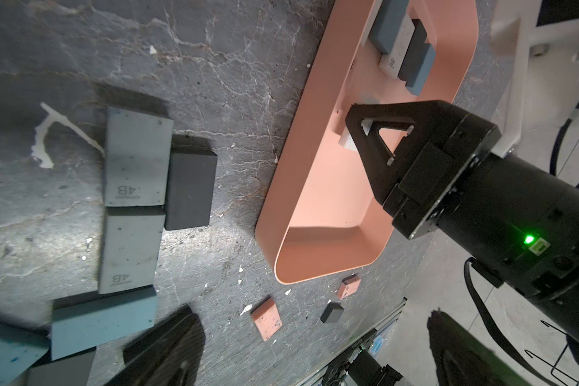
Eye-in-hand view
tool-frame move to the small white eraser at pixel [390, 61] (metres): right by 0.066 / up by 0.097 / forward by 0.175
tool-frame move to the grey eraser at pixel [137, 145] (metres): left by 0.084 / up by 0.060 / forward by 0.044
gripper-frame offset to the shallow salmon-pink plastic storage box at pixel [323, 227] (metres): right by 0.007 / down by 0.054 / forward by 0.151
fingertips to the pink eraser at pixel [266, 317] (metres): 0.160
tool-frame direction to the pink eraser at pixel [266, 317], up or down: down
